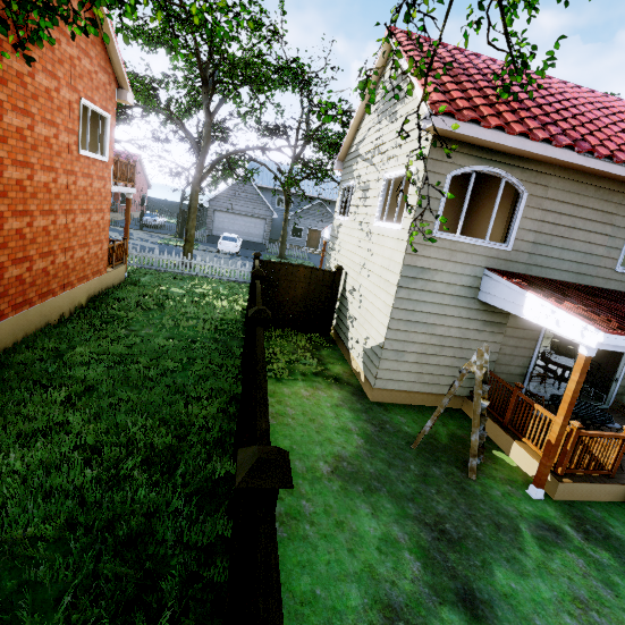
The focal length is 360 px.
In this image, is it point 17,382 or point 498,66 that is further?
point 498,66

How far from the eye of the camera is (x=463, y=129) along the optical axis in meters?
6.82

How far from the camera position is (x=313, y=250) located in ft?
133

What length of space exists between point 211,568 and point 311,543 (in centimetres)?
127

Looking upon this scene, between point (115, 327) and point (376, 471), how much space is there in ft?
26.1

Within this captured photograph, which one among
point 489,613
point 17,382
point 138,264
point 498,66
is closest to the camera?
point 489,613

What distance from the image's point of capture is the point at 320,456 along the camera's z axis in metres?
6.47

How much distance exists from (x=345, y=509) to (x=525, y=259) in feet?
22.2

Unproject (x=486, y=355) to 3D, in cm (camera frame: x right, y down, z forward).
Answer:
(325, 79, 675)

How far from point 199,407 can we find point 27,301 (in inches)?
195

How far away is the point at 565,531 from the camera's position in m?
5.75

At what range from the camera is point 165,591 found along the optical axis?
3.86 m

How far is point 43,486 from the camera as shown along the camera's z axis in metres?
4.85

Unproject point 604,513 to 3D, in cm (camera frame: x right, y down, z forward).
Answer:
(506, 347, 633)

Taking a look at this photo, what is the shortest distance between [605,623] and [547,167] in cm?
788

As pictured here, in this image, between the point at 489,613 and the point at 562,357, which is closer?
the point at 489,613

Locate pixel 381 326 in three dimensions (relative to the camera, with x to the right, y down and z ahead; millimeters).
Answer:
(1663, 310, 8666)

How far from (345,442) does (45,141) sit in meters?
9.19

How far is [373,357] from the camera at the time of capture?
8897mm

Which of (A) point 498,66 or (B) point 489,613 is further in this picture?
(A) point 498,66

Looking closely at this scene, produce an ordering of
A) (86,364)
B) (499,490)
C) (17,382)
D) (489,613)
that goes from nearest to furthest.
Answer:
1. (489,613)
2. (499,490)
3. (17,382)
4. (86,364)

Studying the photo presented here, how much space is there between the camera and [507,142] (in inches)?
276

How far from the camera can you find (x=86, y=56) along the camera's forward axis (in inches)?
363
